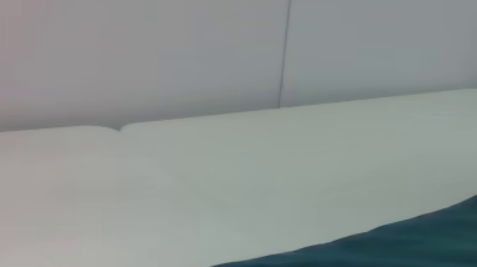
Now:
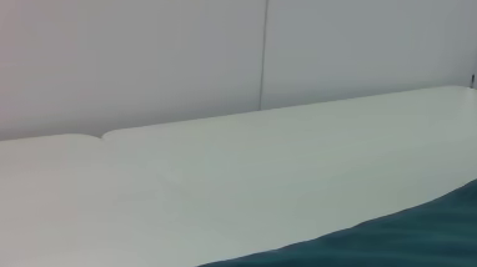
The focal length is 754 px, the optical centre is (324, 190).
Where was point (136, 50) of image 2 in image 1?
[156, 44]
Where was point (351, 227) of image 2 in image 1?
[366, 231]
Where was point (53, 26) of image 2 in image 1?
[73, 18]
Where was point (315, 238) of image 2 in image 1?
[329, 242]
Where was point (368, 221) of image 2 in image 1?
[384, 226]
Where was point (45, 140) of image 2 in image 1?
[62, 132]
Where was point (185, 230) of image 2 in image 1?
[199, 228]
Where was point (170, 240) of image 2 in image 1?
[184, 238]
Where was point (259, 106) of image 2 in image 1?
[276, 104]
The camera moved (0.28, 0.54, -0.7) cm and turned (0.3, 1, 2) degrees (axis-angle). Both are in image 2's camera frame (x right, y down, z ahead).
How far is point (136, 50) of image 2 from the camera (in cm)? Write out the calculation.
In image 1: (156, 44)
Lens distortion: small
Without the rotation = (156, 44) rotated by (-0.3, -1, -2) degrees = (137, 54)
Parallax in y = 54 − 50 = 4 px, too small to triangulate
Depth by eye ≈ 80.8 cm
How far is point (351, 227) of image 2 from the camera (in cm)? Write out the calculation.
In image 1: (366, 231)
Lens distortion: small
Without the rotation = (366, 231) rotated by (-0.3, -1, -2) degrees = (354, 234)
Parallax in y = 234 − 227 = 7 px, too small to triangulate
Depth by eye ≈ 61.9 cm
